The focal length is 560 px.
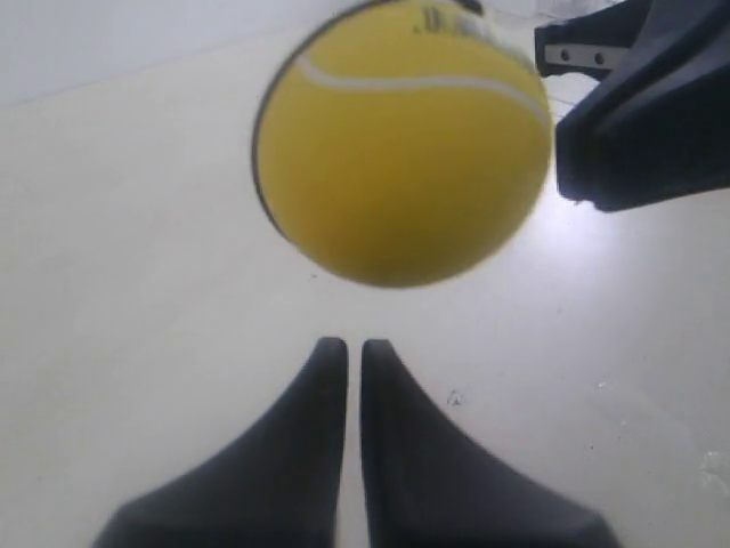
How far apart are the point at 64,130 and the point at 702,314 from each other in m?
0.520

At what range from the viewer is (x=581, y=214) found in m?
0.468

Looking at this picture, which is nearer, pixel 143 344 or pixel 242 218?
pixel 143 344

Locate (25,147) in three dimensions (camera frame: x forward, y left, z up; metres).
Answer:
(0.462, 0.274, 0.082)

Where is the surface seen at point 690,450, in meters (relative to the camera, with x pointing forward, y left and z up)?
(0.290, -0.168, -0.103)

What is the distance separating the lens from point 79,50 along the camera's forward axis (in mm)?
547

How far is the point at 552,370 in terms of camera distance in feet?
1.066

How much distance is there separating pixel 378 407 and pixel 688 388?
1.001 feet

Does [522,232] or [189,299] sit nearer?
[189,299]

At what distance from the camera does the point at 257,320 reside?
1.090 feet

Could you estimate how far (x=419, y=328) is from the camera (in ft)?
1.120

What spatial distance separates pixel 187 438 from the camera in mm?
267

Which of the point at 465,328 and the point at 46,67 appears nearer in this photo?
the point at 465,328

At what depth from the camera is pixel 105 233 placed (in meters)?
0.383

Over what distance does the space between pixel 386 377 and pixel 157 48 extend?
2.045 feet

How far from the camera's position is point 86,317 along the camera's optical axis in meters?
0.321

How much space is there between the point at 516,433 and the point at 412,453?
23.7 cm
